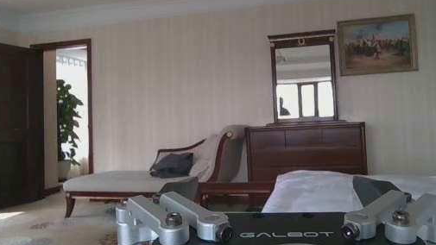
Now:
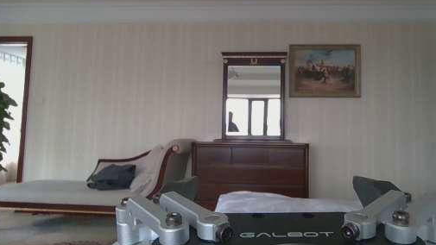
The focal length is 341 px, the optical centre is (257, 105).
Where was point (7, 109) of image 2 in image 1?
[75, 109]
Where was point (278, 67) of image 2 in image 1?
[327, 46]
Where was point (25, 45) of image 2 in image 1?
[85, 47]
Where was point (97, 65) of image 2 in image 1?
[150, 61]
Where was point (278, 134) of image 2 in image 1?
[331, 114]
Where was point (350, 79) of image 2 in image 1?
[405, 52]
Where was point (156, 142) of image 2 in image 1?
[211, 130]
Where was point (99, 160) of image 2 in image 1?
[159, 151]
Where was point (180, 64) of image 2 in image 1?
[227, 52]
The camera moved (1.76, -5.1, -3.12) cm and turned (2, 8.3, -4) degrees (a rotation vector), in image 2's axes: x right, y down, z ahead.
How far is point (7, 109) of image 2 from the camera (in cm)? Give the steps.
In image 1: (75, 109)
Lens distortion: small
Without the rotation = (75, 109) rotated by (-2, -8.3, 4) degrees = (5, 106)
Shift in y = 106 - 109 = -3 px, too small to triangulate
Estimated depth: about 498.7 cm
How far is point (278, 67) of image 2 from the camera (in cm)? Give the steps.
In image 1: (327, 46)
Lens distortion: small
Without the rotation = (327, 46) rotated by (-2, -8.3, 4) degrees = (280, 62)
Shift in y = 62 - 67 = -5 px, too small to triangulate
Estimated depth: about 385.8 cm
